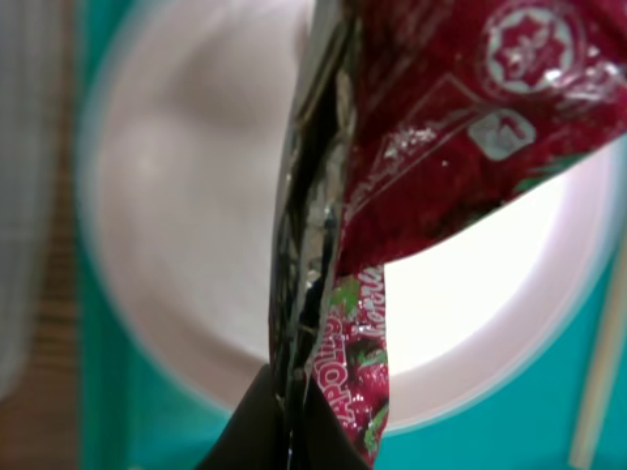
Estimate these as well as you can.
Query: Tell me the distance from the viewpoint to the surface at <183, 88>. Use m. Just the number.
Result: 0.137
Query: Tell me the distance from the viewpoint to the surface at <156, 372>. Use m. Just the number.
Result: 0.168
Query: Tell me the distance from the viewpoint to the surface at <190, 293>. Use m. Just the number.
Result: 0.155
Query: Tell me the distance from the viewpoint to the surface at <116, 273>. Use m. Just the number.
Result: 0.143
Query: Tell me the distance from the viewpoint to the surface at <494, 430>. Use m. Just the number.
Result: 0.210
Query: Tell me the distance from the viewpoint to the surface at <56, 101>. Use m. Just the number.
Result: 0.134
